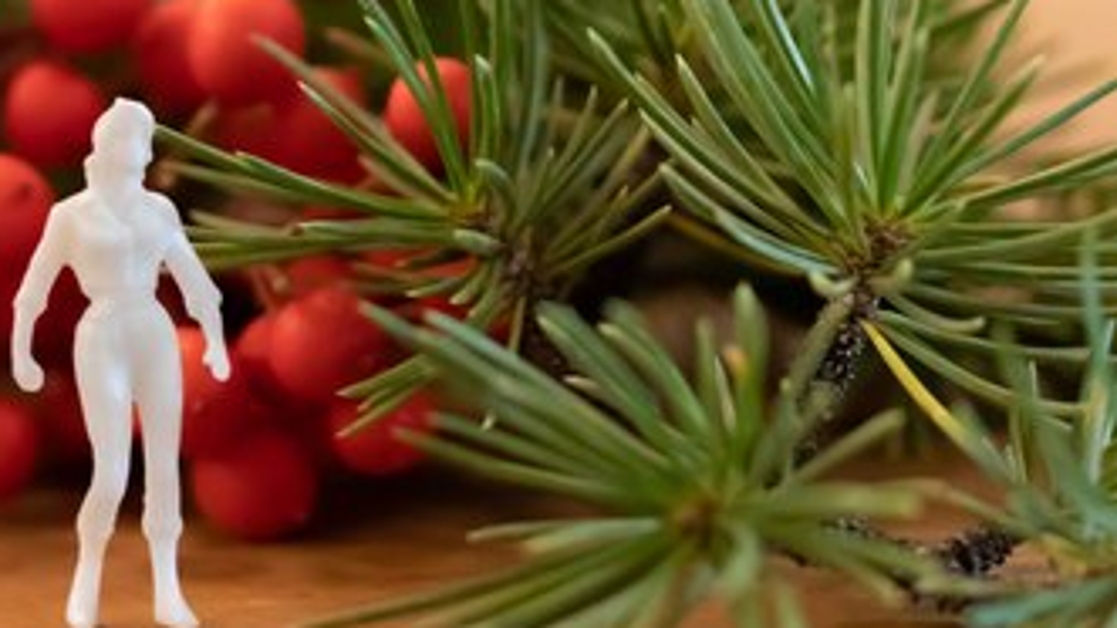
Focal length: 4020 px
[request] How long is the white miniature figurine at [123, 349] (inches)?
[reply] 1.3in
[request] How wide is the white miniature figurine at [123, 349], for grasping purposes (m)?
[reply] 0.013m
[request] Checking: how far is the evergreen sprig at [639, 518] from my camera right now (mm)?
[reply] 232mm
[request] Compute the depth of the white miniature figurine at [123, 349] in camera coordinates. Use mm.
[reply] 251mm
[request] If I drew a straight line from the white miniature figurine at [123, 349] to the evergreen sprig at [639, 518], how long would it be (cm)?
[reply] 3.7cm
